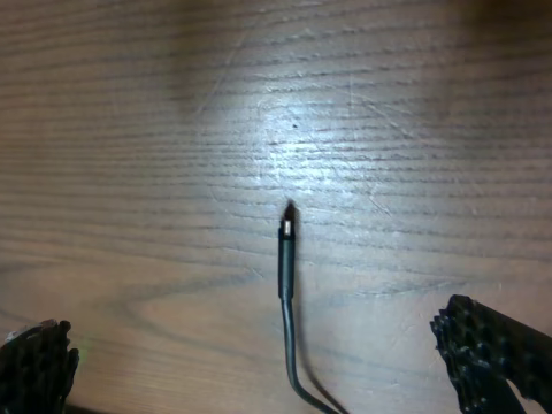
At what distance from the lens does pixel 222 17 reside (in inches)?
4.15

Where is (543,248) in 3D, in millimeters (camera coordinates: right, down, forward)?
(93, 15, 139)

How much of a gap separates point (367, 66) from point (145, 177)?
0.09 metres

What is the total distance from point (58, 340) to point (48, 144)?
0.09 metres

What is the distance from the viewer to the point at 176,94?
0.399 feet

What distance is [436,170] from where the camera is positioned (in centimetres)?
12.6

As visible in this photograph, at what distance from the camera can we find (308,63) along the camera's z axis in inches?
4.34

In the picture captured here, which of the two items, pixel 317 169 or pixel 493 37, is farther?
pixel 317 169

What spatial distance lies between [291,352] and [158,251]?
0.289ft

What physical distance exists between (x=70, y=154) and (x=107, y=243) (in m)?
0.05

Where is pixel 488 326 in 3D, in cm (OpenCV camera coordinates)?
(4.3, 2.4, 8.0)

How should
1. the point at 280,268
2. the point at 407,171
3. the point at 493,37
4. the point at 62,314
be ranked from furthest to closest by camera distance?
the point at 62,314, the point at 280,268, the point at 407,171, the point at 493,37

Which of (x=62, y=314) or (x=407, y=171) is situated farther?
(x=62, y=314)

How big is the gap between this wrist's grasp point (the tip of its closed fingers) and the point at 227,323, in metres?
0.11

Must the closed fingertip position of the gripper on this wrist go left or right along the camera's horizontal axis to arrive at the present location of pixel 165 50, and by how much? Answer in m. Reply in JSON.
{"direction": "left", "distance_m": 0.025}

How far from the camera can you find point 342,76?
0.11m

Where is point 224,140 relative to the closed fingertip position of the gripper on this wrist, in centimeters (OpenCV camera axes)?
(-0.9, -5.8, 3.5)

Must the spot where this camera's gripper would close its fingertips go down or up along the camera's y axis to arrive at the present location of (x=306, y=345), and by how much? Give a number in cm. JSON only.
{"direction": "down", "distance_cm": 3.8}

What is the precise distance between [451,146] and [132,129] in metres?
0.11

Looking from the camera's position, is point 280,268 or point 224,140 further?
point 280,268

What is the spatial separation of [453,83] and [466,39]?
1.2cm

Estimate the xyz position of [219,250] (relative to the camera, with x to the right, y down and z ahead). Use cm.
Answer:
(-2.5, 1.9, 16.4)

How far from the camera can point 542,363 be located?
2.64 inches

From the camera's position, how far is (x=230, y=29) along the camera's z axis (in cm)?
10.7

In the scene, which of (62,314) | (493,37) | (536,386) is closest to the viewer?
(536,386)

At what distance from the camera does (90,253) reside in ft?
0.59

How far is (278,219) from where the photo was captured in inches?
5.83
